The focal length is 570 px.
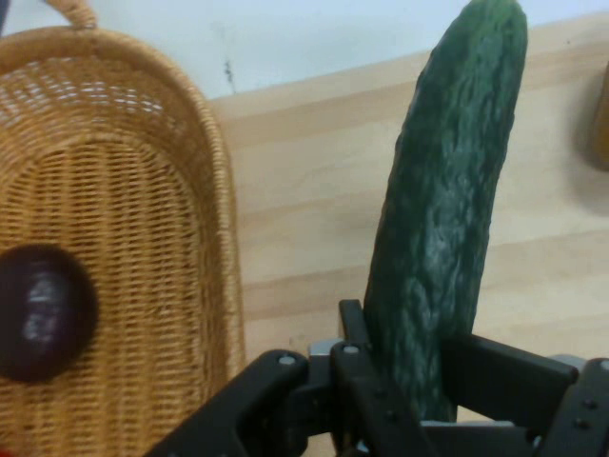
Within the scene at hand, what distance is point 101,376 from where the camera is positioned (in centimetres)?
36.5

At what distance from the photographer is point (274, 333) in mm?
357

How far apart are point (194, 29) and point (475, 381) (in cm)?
36.2

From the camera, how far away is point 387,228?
0.167m

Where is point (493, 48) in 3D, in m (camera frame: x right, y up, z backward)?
(0.056, 0.053, -0.172)

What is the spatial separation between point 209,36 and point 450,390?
34.7 centimetres

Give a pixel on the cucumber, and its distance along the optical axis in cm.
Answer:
[447,219], 15.9 cm

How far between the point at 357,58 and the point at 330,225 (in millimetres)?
120

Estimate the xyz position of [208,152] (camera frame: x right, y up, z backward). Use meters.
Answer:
(-0.054, 0.042, -0.324)

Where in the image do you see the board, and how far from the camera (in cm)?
(304, 237), 37.0 cm

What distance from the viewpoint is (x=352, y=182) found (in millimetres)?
374

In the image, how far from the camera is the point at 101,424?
0.357 m

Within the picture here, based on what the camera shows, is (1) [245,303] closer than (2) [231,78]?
Yes

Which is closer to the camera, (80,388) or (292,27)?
(80,388)

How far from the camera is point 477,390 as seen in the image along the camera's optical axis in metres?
0.148

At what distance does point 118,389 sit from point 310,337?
124 millimetres

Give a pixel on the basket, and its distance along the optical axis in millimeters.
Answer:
(134, 170), 399 millimeters

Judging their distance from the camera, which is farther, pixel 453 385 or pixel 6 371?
pixel 6 371

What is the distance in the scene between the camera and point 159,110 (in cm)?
39.3

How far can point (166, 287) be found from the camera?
0.372 metres

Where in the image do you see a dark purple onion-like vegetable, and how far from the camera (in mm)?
(43, 310), 326 mm
